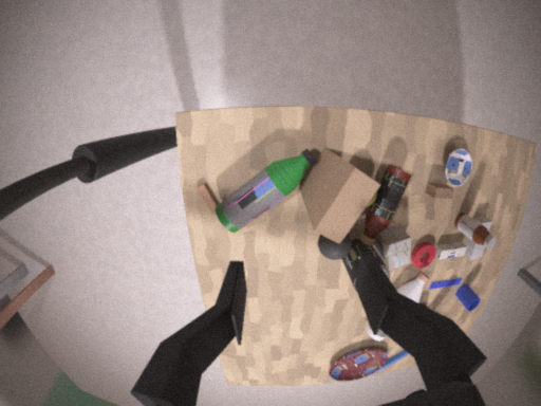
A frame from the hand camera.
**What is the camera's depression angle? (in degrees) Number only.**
70

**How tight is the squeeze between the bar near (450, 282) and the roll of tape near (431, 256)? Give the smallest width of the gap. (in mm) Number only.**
94

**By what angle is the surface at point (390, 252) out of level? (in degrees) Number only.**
1

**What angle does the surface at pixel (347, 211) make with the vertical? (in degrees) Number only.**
90

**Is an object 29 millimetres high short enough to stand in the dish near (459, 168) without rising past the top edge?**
no

